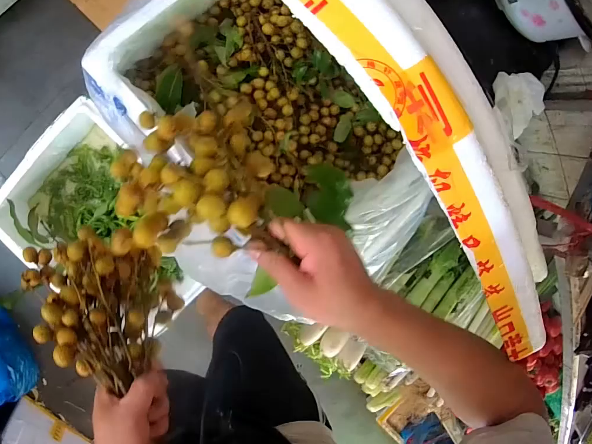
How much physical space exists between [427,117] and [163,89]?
1.774ft

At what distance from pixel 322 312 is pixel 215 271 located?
0.306m

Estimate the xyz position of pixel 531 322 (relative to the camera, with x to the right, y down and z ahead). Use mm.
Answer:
(247, 94, 300)

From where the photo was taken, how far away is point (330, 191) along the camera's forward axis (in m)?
0.452

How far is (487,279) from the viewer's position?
0.279 meters

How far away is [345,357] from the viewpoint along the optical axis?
1.080 metres

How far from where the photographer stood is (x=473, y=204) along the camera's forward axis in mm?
246

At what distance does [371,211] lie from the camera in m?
0.623

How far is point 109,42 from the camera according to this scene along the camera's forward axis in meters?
0.448

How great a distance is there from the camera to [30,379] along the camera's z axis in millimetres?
978

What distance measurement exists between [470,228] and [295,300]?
16.6cm

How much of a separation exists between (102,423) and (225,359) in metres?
0.404

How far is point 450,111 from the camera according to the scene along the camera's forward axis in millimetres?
213

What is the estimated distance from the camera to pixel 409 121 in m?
0.220

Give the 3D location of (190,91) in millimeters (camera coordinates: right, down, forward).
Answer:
(-192, -252, 640)

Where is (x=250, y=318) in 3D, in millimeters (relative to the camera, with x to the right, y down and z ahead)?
(-92, 203, 737)
